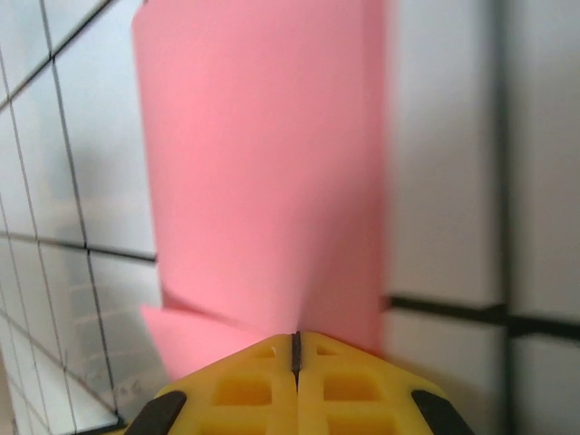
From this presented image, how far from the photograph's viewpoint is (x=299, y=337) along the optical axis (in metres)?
0.085

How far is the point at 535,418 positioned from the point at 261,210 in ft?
0.237

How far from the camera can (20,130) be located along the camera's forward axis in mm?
244

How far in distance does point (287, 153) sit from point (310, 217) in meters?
0.017

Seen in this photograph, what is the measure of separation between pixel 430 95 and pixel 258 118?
0.044 meters

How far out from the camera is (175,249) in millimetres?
132

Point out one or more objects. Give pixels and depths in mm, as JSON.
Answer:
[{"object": "pink paper", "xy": [263, 163], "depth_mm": 95}]

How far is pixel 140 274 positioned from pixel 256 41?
111 millimetres

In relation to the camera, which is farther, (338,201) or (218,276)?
(218,276)

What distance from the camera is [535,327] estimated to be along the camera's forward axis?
0.059m

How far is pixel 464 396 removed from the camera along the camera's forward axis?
0.069m

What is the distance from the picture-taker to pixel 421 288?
0.234 ft

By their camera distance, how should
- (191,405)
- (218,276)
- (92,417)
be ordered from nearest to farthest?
(191,405), (218,276), (92,417)

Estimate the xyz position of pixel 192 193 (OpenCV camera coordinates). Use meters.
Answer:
(-0.032, -0.009, 0.118)

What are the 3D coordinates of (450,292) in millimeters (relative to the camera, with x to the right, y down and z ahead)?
(31, 13, 68)

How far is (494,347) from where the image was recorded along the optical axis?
0.210 ft

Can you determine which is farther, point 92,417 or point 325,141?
point 92,417

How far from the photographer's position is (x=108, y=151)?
0.512ft
